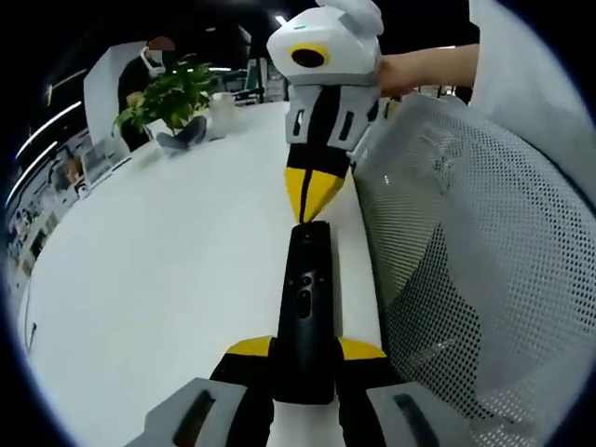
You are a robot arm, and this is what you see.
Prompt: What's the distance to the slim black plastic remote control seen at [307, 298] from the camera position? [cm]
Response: 12.5 centimetres

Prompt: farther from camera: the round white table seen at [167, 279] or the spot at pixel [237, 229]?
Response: The spot at pixel [237, 229]

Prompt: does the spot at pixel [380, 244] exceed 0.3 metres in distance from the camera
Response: No

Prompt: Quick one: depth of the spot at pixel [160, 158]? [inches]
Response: 17.6 inches

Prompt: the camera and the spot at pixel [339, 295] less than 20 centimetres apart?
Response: Yes

